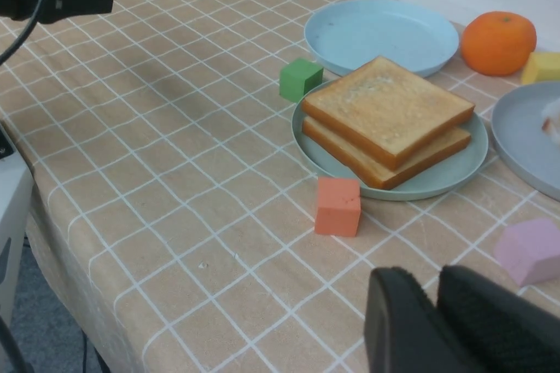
Q: Distance of the orange-red cube located at <337, 206> from the lens (meters)? Just the number.
A: 0.404
Q: How long is the orange-red cube located at <337, 206> from one end to the other (meters)? Just the number.
A: 0.049
Q: Measure the width of the orange-red cube located at <337, 206> from the image. Report lengths in meters. Just the number.
A: 0.035
Q: Tell me the distance from the camera to the pink cube located at <529, 250>. Report lengths in meters. Just the number.
A: 0.365
